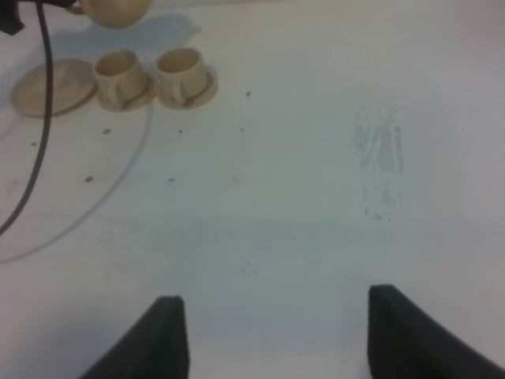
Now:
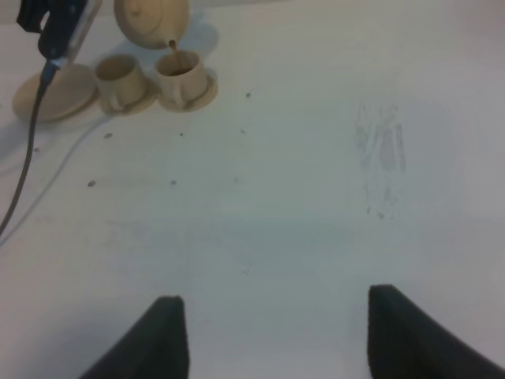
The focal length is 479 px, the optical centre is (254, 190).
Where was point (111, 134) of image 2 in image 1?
[110, 130]
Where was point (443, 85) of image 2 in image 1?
[442, 88]
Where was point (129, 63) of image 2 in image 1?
[130, 59]
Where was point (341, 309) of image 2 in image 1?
[337, 310]
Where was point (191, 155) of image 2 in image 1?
[190, 152]
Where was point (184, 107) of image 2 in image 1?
[183, 105]
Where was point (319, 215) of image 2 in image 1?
[317, 216]
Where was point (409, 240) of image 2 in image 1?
[407, 242]
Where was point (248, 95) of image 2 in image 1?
[247, 93]
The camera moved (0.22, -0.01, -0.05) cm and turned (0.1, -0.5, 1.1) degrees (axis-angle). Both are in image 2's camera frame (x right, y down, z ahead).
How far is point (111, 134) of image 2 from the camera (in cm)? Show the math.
In image 1: (110, 130)
Lens distortion: small
With the camera's turn undone = (110, 130) rotated by (-0.1, 0.5, -1.1) degrees = (113, 134)
Shift in x = 113 − 111 = 2 px, too small to triangulate
Estimated depth ≈ 51.9 cm
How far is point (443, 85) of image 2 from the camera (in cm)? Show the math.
In image 1: (442, 88)
Lens distortion: small
With the camera's turn undone = (442, 88) rotated by (-0.1, 0.5, -1.1) degrees = (445, 85)
Shift in x = 445 − 443 = 2 px, too small to triangulate
Estimated depth ≈ 51.4 cm
